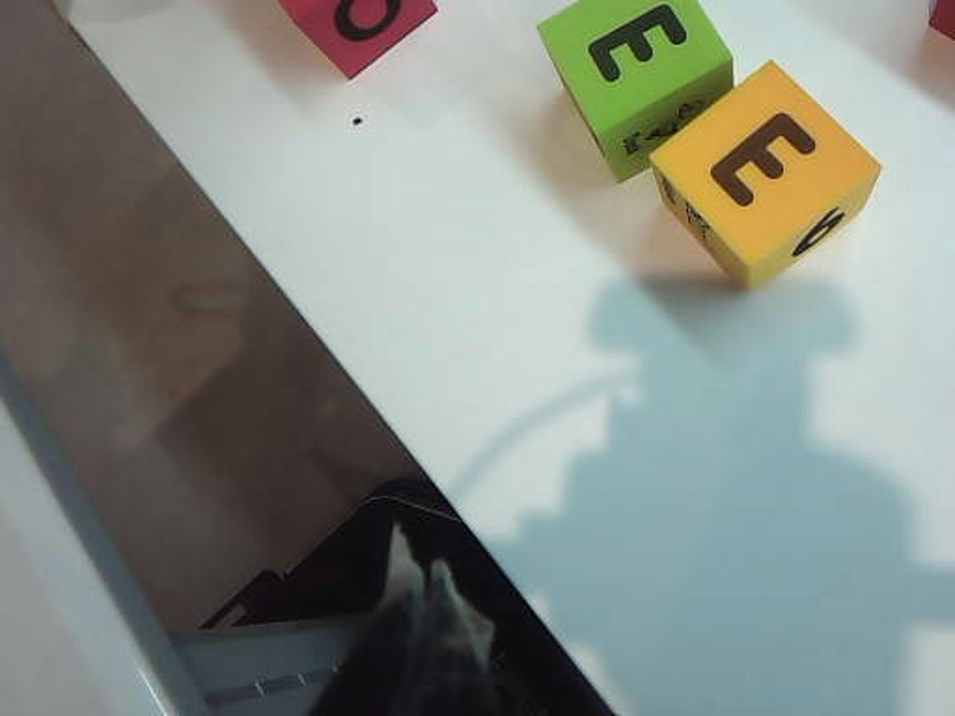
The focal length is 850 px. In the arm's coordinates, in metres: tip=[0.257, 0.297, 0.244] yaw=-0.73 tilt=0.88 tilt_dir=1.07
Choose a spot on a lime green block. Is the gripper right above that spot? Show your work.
Lime green block: at (636, 60)
Spot straight below the gripper: (644, 551)
Error right in the picture ~ 0.008 m
Error up in the picture ~ 0.159 m
Picture right, in the arm's axes = (cos(yaw), sin(yaw)) = (cos(-0.73), sin(-0.73)) = (0.745, -0.667)
Picture up, in the arm's axes = (-sin(yaw), cos(yaw)) = (0.667, 0.745)
Move = error right * picture right + error up * picture up = 0.008 * (0.745, -0.667) + 0.159 * (0.667, 0.745) = (0.112, 0.113) m
New position = tip + move = (0.257, 0.297) + (0.112, 0.113) = (0.369, 0.410) m
Length of the move = sqrt(0.112**2 + 0.113**2) = 0.159 m
Lined up (within 0.02 m)? 0.159 >= 0.02, so no
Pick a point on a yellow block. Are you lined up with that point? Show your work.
Yellow block: at (763, 170)
Spot straight below the gripper: (644, 551)
Error right in the picture ~ 0.047 m
Error up in the picture ~ 0.116 m
Picture right, in the arm's axes = (cos(yaw), sin(yaw)) = (cos(-0.73), sin(-0.73)) = (0.745, -0.667)
Picture up, in the arm's axes = (-sin(yaw), cos(yaw)) = (0.667, 0.745)
Move = error right * picture right + error up * picture up = 0.047 * (0.745, -0.667) + 0.116 * (0.667, 0.745) = (0.112, 0.055) m
New position = tip + move = (0.257, 0.297) + (0.112, 0.055) = (0.369, 0.352) m
Length of the move = sqrt(0.112**2 + 0.055**2) = 0.125 m
Lined up (within 0.02 m)? 0.125 >= 0.02, so no
